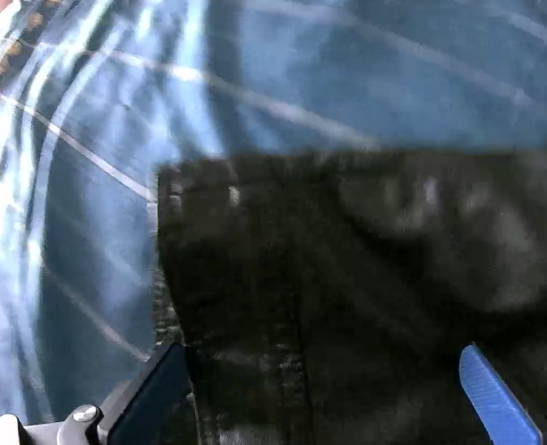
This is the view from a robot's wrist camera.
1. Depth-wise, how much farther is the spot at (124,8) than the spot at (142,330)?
0.080 m.
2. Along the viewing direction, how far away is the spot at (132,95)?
0.182 m.
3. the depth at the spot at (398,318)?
0.111 m.
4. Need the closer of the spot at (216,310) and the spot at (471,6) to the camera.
The spot at (216,310).
